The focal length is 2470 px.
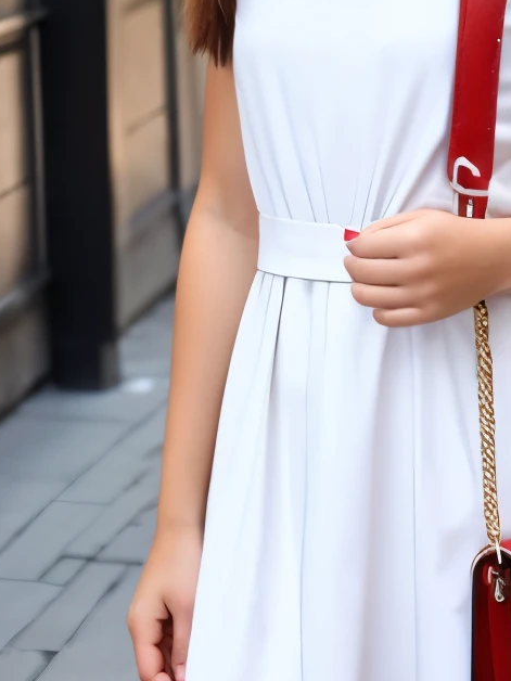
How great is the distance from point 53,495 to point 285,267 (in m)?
3.94

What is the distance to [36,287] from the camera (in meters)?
7.08

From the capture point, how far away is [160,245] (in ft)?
27.9

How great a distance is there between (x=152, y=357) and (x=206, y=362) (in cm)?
533

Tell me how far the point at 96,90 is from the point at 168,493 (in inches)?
186

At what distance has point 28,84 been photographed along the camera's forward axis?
276 inches

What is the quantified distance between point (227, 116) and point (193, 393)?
0.93ft

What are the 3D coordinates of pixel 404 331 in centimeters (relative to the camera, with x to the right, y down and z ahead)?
(14, -1, 233)

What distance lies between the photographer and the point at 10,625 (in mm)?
5281

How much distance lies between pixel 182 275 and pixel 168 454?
183mm

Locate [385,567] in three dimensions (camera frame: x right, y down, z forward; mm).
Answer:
(124, 216, 2354)

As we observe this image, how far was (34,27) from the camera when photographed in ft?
23.2

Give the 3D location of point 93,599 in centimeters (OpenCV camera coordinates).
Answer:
(-35, 56, 544)

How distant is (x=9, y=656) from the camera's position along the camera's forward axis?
5.08 metres

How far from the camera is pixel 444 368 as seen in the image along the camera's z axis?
2.33 metres

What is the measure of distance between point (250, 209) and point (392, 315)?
0.38 m

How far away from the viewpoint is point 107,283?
7.22 m

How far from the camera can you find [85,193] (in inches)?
284
